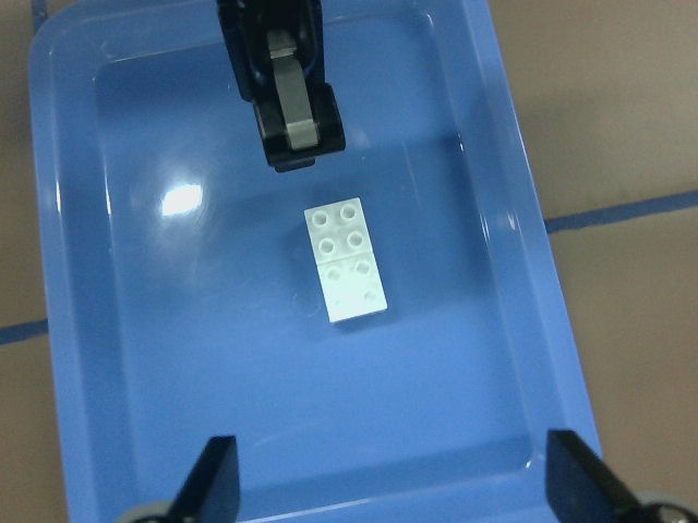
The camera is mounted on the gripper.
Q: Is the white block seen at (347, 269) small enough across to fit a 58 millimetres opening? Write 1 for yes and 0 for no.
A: 1
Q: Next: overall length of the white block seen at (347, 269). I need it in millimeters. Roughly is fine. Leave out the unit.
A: 63
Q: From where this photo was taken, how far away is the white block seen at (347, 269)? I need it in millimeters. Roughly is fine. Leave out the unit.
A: 273
